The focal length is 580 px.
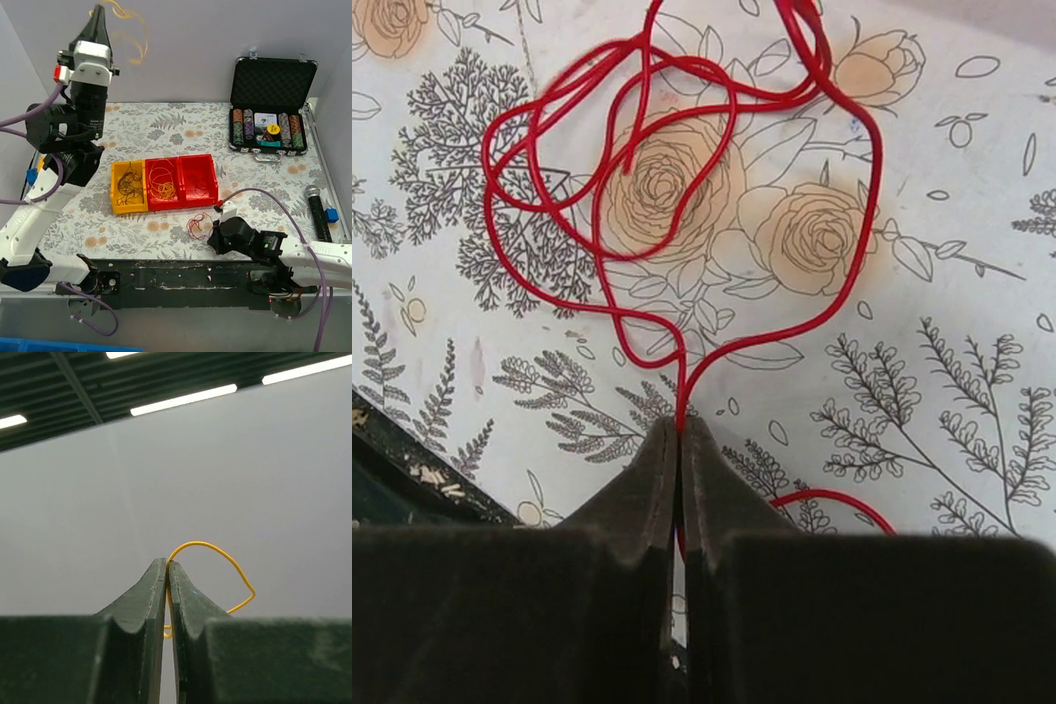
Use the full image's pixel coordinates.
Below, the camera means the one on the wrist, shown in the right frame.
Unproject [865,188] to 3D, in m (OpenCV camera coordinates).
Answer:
(0.037, -0.038, 0.134)

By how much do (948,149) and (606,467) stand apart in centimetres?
11.7

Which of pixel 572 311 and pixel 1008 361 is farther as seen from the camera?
pixel 572 311

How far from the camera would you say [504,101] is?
162mm

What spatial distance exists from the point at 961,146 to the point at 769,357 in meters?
0.064

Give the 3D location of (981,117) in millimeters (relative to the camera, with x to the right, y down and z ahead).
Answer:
(60, -50, 126)

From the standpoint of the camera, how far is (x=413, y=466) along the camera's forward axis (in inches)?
8.17

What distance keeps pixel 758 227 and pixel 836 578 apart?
4.68 inches

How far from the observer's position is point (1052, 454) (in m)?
0.127

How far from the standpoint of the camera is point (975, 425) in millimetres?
132

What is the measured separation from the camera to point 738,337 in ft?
0.482

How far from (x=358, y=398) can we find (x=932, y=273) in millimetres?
204

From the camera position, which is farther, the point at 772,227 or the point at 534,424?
the point at 534,424

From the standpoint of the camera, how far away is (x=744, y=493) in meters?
0.094

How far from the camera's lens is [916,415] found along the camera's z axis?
135 millimetres

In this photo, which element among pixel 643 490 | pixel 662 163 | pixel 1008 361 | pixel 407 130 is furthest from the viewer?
pixel 407 130

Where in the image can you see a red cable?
(659,192)

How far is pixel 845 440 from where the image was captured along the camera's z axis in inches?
5.55
